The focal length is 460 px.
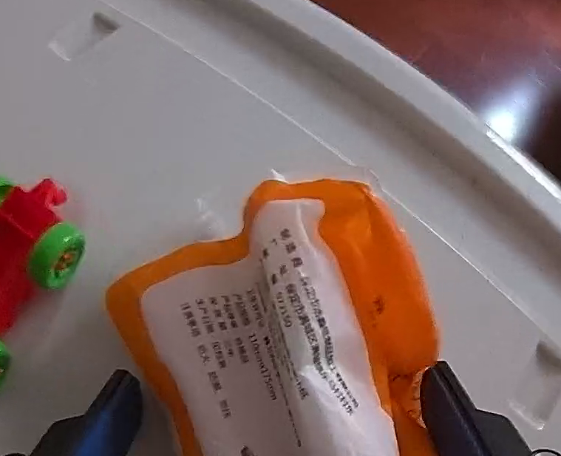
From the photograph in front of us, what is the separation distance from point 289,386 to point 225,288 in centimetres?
2.6

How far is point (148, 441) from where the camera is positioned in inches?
4.32

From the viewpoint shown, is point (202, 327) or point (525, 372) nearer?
point (202, 327)

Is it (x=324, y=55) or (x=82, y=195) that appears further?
(x=324, y=55)

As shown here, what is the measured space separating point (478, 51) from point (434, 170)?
87.9 centimetres

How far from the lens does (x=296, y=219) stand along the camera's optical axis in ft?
0.303

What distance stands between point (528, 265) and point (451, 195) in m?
0.040

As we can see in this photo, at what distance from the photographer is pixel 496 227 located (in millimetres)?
157

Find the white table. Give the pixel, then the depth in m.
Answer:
(203,96), 0.163 m

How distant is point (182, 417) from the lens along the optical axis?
9.1cm

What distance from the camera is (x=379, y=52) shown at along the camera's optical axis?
0.178m

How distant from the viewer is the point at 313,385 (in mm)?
82

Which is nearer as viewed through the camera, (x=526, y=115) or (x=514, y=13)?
(x=526, y=115)

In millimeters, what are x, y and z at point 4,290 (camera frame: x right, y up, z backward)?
(-77, -16, -109)

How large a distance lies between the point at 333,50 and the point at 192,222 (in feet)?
0.300

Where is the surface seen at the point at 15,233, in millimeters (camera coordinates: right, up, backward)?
(-74, -1, -113)

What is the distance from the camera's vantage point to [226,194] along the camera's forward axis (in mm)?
146

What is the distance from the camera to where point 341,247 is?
9.4 centimetres
